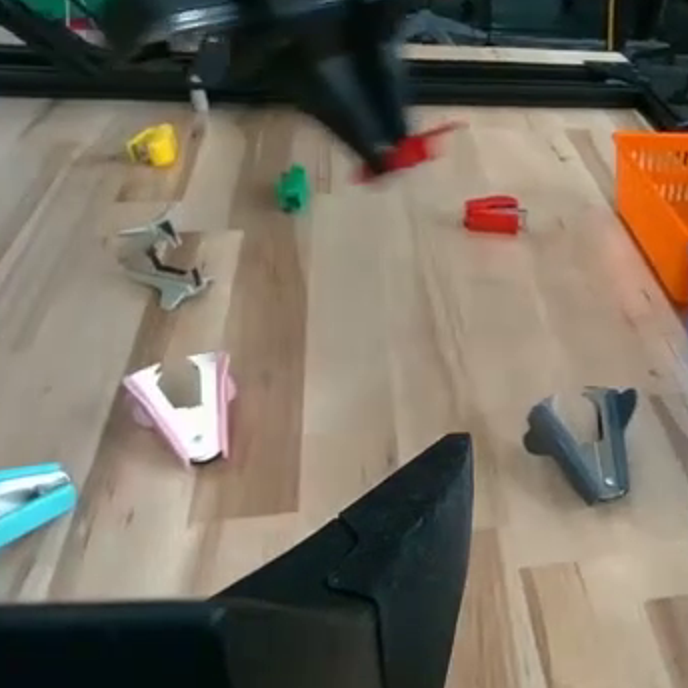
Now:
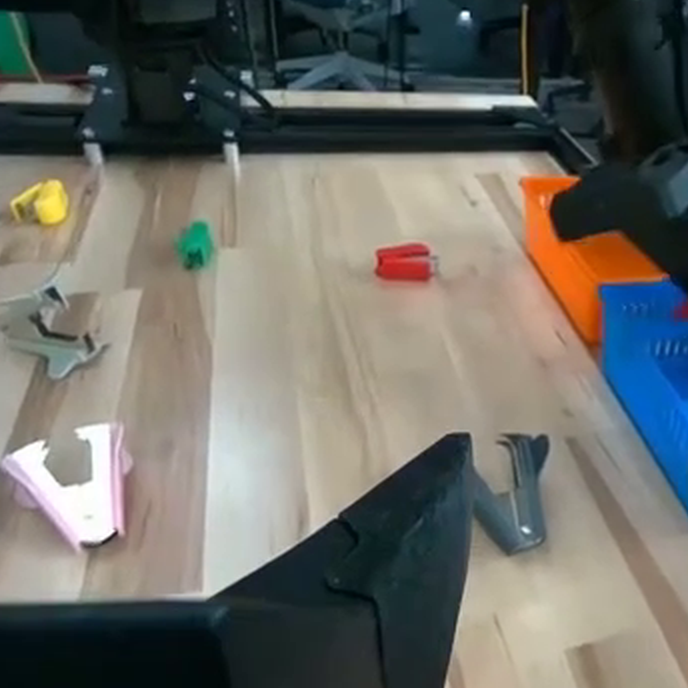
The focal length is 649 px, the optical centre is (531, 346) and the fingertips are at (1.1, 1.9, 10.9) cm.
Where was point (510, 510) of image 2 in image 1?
[594, 461]
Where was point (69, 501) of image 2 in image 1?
[180, 421]
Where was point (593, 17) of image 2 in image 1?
out of view
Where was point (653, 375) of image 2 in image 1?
out of view
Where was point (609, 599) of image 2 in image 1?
[687, 556]
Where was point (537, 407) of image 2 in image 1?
[622, 363]
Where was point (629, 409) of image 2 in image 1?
out of view
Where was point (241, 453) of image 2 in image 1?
[334, 387]
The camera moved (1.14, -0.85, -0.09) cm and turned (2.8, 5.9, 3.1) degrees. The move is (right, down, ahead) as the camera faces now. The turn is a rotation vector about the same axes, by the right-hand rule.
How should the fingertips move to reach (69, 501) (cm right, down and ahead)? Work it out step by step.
Same point in image 1: (180, 421)
Lens distortion: small, but there's too little parallax to triangulate reliably
Depth by eye ≈ 26.9 cm
Right of the camera ≈ -19.5 cm
Down from the camera ≈ 6.5 cm
Offset = (right, down, depth) − fingertips = (-19.5, 6.5, 26.9) − (1.1, 1.9, 10.9) = (-20.6, 4.6, 16.0) cm
Is that point where the fingertips would close? no
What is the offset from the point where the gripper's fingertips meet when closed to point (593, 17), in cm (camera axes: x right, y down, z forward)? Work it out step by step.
Same point in image 1: out of view, so can't triangulate
Depth by eye ≈ 27.9 cm
Right of the camera ≈ 2.7 cm
Down from the camera ≈ -14.3 cm
Offset = (right, down, depth) − fingertips = (2.7, -14.3, 27.9) − (1.1, 1.9, 10.9) = (1.6, -16.2, 17.0) cm
Is that point where the fingertips would close? no
